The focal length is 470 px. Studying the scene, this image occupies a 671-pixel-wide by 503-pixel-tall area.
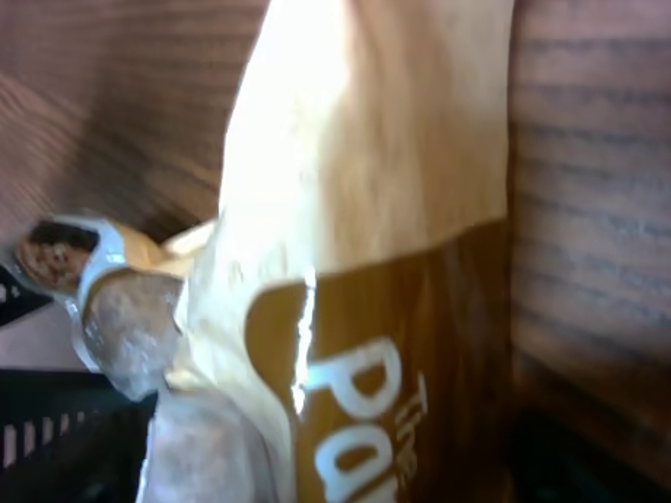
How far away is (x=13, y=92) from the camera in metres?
0.251

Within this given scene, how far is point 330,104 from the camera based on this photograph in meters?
0.068

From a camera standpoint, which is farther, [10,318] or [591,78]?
[10,318]

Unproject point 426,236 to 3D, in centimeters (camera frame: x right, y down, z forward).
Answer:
(1.4, -0.2, 7.4)

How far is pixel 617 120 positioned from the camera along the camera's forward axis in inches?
3.26

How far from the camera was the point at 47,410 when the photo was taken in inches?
5.44

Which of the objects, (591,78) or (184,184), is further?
(184,184)

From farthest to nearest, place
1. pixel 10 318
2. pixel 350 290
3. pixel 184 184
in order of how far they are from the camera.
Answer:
pixel 10 318 > pixel 184 184 > pixel 350 290

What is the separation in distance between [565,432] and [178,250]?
0.118 metres

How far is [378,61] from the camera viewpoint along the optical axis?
0.069 meters

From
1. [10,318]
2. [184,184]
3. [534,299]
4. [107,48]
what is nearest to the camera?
[534,299]

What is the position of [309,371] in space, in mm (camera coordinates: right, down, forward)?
(-4, 17, 67)

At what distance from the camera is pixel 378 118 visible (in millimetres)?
69

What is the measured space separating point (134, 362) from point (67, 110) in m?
0.137

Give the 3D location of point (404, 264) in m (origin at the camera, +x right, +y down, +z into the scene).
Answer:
(0.010, 0.002, 0.071)

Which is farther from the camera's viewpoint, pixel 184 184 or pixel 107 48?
pixel 107 48

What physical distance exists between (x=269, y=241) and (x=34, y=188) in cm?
23.5

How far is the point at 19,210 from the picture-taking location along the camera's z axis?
266 mm

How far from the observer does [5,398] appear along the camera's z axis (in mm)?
130

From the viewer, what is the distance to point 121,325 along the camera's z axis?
5.57 inches

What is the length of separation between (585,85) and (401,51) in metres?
0.037

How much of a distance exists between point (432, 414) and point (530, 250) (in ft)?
0.130

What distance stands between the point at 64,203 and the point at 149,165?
0.265 ft
